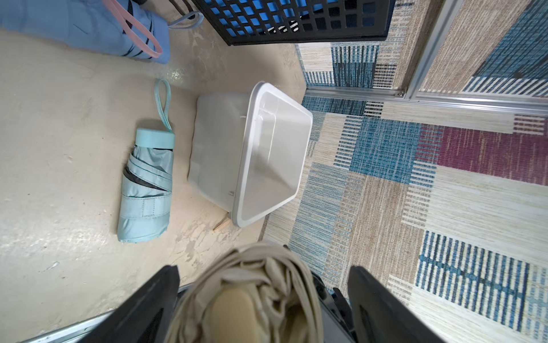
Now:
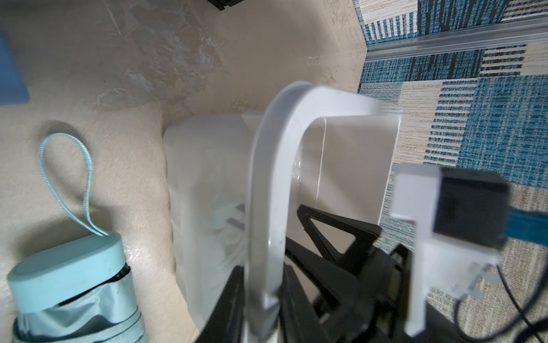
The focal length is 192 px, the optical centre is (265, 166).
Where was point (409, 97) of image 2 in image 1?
[329, 122]
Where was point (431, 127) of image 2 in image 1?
[339, 142]
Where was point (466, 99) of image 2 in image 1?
[357, 127]
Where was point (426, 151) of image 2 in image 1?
[336, 156]
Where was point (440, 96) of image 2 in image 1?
[344, 124]
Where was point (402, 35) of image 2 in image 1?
[327, 83]
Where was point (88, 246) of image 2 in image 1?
[164, 131]
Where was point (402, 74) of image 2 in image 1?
[326, 107]
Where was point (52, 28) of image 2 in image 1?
[170, 39]
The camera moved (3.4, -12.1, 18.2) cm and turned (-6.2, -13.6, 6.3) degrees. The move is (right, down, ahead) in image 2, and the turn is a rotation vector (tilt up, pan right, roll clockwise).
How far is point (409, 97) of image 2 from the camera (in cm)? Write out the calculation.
Match in image 1: (329, 122)
Lens distortion: small
Corrected for the turn = (329, 122) rotated by (6.2, 13.6, -6.3) degrees = (381, 82)
Parallax in x = 381 - 409 = -28 px
Pixels from centre = 381 - 265 = 116 px
Depth = (focal length × move right - pixels from centre × move ahead) / parallax = (192 × 3.4 - 116 × 18.2) / (-28) = (652.8 - 2111.2) / (-28) = -1458.4 / (-28) = 52.1 cm
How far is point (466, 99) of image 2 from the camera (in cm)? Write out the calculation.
Match in image 1: (357, 127)
Lens distortion: small
Corrected for the turn = (357, 127) rotated by (6.2, 13.6, -6.3) degrees = (419, 81)
Parallax in x = 419 - 466 = -47 px
Pixels from centre = 419 - 265 = 154 px
Depth = (focal length × move right - pixels from centre × move ahead) / parallax = (192 × 3.4 - 154 × 18.2) / (-47) = (652.8 - 2802.8) / (-47) = -2150 / (-47) = 45.7 cm
